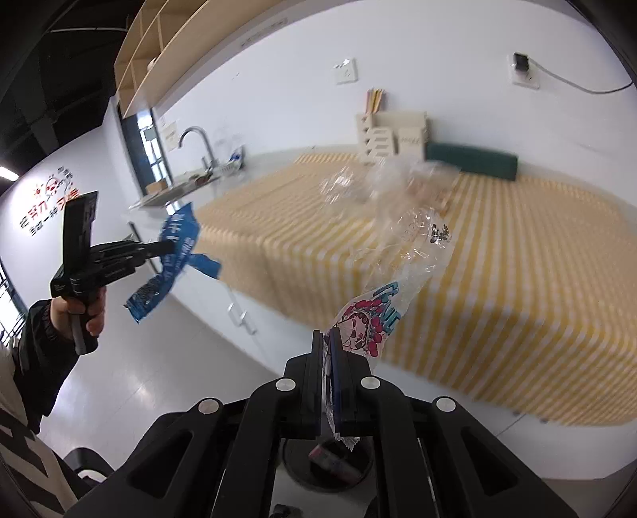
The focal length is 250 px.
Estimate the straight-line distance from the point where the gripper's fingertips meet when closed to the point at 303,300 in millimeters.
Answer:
283

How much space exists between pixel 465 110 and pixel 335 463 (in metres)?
1.202

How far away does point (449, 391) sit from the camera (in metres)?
0.374

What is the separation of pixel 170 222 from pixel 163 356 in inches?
52.57

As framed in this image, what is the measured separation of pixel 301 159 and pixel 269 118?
28.4cm

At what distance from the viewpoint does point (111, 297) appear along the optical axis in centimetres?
196.5

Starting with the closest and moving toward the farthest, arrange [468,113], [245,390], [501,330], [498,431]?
[501,330]
[498,431]
[468,113]
[245,390]

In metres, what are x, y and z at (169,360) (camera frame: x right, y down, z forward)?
(-0.914, 0.516, 1.202)

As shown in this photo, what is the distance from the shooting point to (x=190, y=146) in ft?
4.522

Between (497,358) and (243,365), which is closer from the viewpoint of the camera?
(497,358)

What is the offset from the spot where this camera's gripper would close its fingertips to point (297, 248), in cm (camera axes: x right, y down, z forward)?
(-3.6, -7.4, 22.2)

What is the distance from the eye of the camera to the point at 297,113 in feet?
2.744

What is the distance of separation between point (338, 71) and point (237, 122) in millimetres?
637

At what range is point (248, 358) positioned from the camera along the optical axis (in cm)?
114.5

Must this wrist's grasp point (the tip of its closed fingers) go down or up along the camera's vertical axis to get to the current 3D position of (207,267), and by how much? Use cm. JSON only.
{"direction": "up", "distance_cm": 4.6}

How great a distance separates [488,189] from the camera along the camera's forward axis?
437 millimetres

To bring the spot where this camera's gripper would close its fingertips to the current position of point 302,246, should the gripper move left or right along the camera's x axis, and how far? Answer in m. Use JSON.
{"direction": "left", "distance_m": 0.027}

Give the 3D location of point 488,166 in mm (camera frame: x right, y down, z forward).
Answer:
(446, -285, 494)

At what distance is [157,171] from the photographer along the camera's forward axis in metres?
2.485

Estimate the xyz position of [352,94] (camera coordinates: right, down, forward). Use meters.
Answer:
(0.108, -0.616, 0.671)

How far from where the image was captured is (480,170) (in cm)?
51.4

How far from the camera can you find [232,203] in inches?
24.26

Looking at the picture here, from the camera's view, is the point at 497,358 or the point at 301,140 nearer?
the point at 497,358

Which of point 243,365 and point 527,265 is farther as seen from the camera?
point 243,365

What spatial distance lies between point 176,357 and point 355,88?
158.5cm

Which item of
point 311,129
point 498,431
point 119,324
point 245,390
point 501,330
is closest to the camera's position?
point 501,330

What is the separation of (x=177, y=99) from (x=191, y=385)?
71.58 inches
